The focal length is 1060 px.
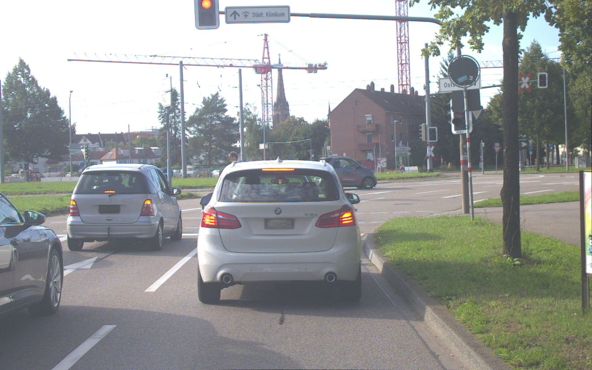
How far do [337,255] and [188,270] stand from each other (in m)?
5.04

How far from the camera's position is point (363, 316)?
10.7 metres

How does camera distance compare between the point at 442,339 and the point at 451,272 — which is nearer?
the point at 442,339

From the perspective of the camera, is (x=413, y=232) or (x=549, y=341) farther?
(x=413, y=232)

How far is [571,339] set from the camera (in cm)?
780

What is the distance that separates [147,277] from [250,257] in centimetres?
396

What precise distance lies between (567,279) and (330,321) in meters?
2.99

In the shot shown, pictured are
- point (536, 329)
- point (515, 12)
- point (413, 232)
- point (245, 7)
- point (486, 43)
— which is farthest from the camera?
point (245, 7)

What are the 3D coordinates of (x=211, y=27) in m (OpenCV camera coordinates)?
(-2.22, -4.08, 28.19)

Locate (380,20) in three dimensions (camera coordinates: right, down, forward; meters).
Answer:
(2.33, -4.28, 28.39)

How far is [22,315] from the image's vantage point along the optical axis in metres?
10.3

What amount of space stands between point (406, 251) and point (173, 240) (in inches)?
263

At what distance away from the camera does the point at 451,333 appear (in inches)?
349

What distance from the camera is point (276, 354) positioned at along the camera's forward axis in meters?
8.60

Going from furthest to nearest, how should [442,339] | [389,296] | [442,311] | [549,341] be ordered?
1. [389,296]
2. [442,311]
3. [442,339]
4. [549,341]

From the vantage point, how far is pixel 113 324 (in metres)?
10.3

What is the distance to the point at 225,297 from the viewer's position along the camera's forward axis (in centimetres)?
1140

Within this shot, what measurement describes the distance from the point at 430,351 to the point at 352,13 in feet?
68.0

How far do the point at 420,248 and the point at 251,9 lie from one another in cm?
1407

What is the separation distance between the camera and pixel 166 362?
8221 millimetres

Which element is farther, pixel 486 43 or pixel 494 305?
pixel 486 43

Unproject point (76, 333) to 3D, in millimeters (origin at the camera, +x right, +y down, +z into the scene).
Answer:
(-1985, 1374, 9627)

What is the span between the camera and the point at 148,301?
1192 cm
